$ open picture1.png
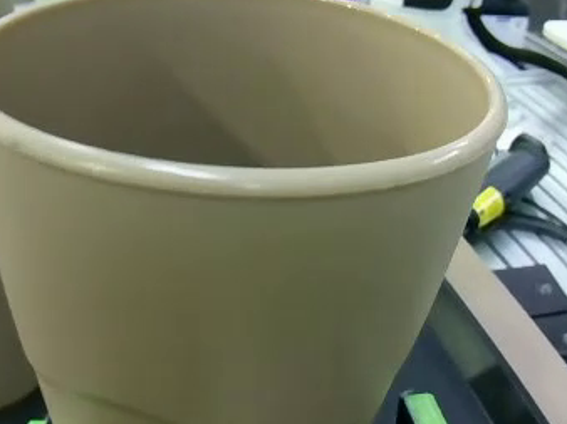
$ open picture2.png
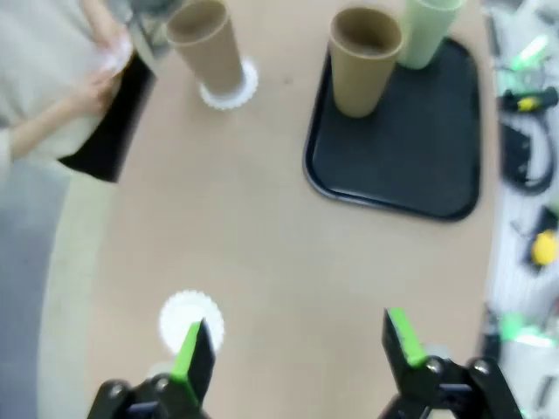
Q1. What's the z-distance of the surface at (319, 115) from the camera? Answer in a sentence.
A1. The camera is 45.6 centimeters from the surface at (319, 115).

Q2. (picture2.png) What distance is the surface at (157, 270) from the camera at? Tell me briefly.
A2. 44.5 centimeters.

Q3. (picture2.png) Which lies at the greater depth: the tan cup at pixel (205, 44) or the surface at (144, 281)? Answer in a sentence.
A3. The surface at (144, 281) is farther.

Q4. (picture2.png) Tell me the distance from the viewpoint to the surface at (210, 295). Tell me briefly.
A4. Maybe 42.9 centimeters.

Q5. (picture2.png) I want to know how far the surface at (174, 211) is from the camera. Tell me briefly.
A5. Estimated at 45.8 centimeters.

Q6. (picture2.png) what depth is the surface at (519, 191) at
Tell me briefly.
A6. Depth: 53.4 centimeters.

